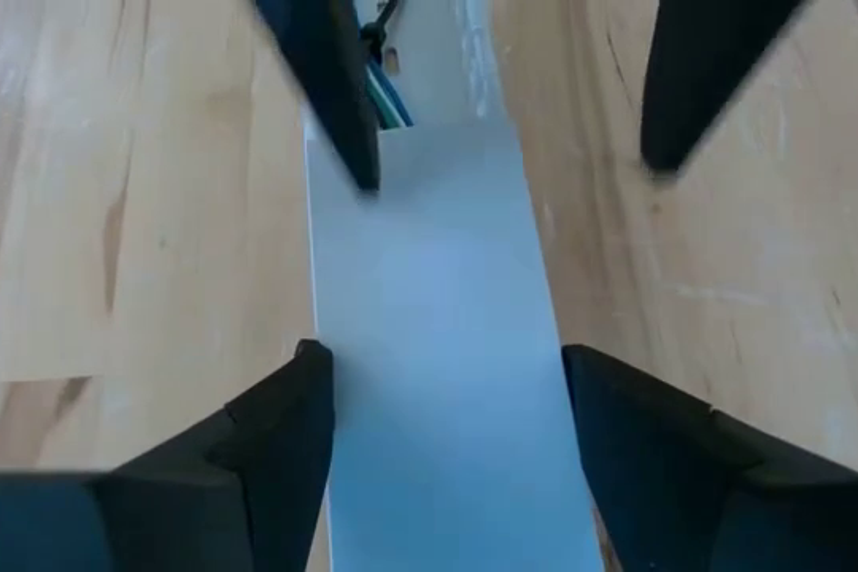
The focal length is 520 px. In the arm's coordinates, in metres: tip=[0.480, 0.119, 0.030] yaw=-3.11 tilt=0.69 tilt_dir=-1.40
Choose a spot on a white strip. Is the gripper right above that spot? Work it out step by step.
White strip: at (432, 286)
Where the gripper would land: (456, 373)
Gap right in the image ≈ -0.004 m
Gap up in the image ≈ 0.017 m
Image right, in the arm's axes = (cos(yaw), sin(yaw)) = (cos(-3.11), sin(-3.11)) = (-1.000, -0.032)
Image up, in the arm's axes = (-sin(yaw), cos(yaw)) = (0.032, -1.000)
Move = gap right * image right + gap up * image up = -0.004 * (-1.000, -0.032) + 0.017 * (0.032, -1.000) = (0.005, -0.017) m
Target = tip + move = (0.480, 0.119) + (0.005, -0.017) = (0.485, 0.102) m
Distance to move = sqrt(0.005^2 + (-0.017)^2) = 0.018 m
Lined up (within 0.02 m)? 0.018 < 0.02, so yes
